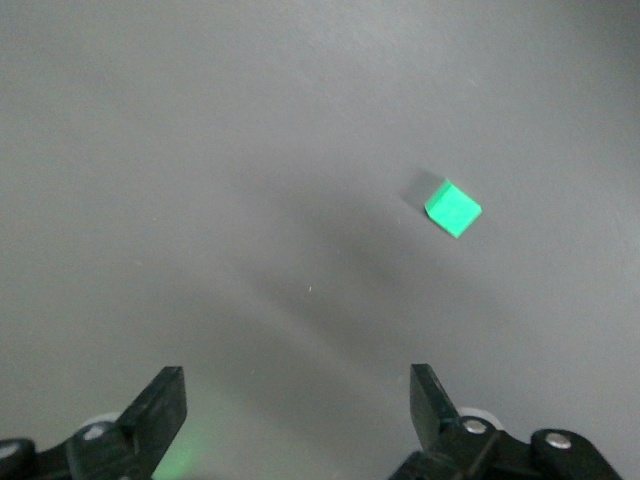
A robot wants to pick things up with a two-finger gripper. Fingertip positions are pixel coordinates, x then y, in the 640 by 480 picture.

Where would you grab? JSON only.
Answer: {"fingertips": [[426, 188], [475, 226]]}

